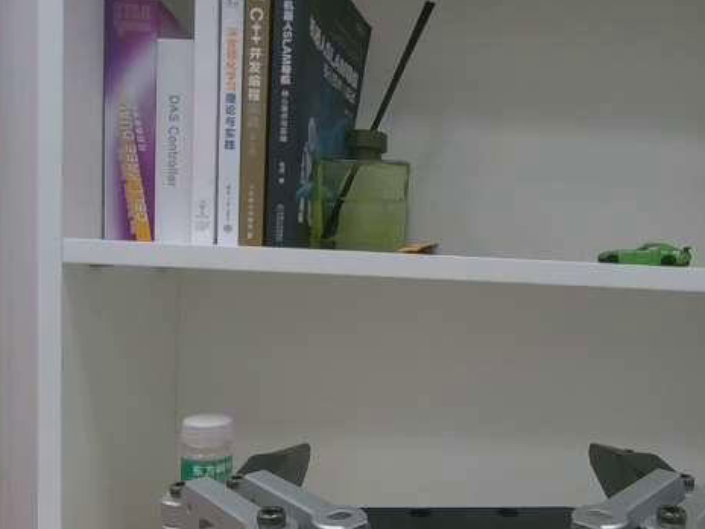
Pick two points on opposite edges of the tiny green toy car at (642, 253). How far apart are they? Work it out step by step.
Actual span ≈ 7.8 cm
Edges: (601, 252), (690, 256)
Span in pixels = √((690 - 601)² + (256 - 252)²) = 89 px
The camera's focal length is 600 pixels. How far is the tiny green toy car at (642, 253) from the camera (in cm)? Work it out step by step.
Depth = focal length · actual span / span in pixels = 600 · 7.8 / 89 = 52.6 cm
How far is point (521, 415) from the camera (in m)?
0.708
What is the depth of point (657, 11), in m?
0.675
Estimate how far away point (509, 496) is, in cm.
64.3
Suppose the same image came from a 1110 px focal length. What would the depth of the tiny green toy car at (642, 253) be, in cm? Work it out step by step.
Depth = focal length · actual span / span in pixels = 1110 · 7.8 / 89 = 97.3 cm
